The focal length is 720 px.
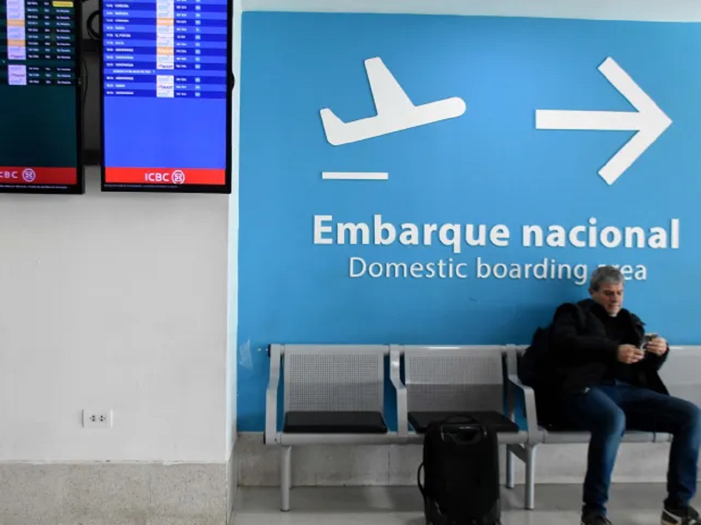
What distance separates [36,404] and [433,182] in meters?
2.56

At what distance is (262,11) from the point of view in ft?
14.6

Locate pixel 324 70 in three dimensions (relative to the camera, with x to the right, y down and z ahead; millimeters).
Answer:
(-160, -1182, 4451)

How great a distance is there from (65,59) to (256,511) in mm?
2516

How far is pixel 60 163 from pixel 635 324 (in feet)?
10.5

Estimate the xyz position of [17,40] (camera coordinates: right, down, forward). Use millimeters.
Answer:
(-1558, -1039, 3379)

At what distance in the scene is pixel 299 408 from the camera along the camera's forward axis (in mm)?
4304

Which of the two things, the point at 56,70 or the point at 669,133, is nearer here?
the point at 56,70

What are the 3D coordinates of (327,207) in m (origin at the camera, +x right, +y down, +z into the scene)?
(-0.14, -0.34, 4.46)

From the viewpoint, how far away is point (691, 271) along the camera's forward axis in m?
4.59

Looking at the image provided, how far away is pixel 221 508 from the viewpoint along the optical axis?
3.66 meters

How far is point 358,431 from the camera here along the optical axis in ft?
12.6

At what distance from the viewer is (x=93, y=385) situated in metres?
3.63

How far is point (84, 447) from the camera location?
3.62 metres

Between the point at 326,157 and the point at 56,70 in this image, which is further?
the point at 326,157

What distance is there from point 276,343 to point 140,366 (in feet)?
3.29

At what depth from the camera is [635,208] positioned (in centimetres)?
457

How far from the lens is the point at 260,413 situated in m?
4.45

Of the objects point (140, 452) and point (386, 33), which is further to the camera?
point (386, 33)

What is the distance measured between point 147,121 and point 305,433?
1.78 meters

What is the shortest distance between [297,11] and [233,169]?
1.20 metres
